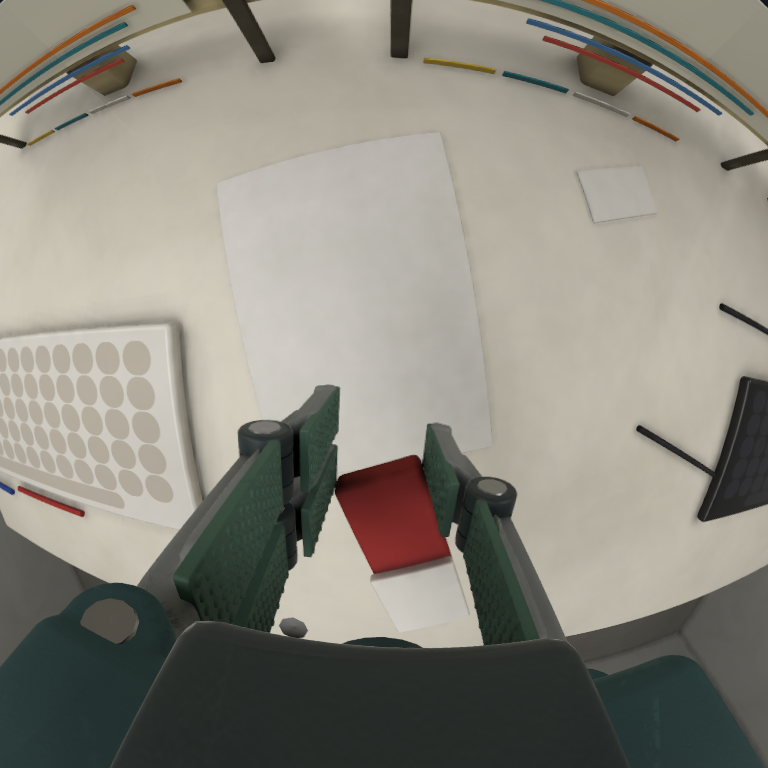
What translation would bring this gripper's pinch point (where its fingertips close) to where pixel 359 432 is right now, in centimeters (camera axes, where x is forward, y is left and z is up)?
(23.5, 2.7, -1.9)

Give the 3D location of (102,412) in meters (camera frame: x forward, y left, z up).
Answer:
(0.382, 0.398, -0.040)

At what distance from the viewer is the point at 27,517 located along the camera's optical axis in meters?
0.487

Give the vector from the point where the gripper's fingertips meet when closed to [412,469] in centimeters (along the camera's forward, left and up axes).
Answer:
(0.7, -1.7, -0.7)

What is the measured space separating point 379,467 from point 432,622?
0.121 meters

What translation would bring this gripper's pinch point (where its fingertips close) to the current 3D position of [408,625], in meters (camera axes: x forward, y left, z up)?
(0.027, -0.019, -0.127)

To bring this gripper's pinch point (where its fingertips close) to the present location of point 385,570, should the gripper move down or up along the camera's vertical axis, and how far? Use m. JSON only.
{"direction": "down", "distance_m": 0.077}

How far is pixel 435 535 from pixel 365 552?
0.141 ft

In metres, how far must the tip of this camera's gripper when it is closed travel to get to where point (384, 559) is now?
0.071

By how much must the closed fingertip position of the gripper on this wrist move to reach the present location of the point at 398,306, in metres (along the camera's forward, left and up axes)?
(0.200, -0.017, 0.121)

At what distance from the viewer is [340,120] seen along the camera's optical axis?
323 millimetres

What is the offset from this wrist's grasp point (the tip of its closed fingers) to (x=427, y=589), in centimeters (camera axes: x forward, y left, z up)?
(1.8, -2.9, -8.9)

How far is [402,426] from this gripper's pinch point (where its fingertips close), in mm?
233

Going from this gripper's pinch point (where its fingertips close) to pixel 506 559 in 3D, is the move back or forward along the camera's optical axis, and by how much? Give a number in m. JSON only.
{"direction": "back", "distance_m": 0.088}

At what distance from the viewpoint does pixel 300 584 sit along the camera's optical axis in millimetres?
472

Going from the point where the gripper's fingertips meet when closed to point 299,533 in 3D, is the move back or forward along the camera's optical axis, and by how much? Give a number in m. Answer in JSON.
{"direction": "back", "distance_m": 0.028}

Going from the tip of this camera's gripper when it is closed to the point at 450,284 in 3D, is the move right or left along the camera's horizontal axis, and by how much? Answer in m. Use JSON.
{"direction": "right", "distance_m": 0.074}

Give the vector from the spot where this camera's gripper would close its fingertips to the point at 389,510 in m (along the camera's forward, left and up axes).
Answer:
(0.012, -0.005, -0.032)

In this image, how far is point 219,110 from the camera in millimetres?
315

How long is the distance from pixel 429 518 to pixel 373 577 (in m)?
0.054
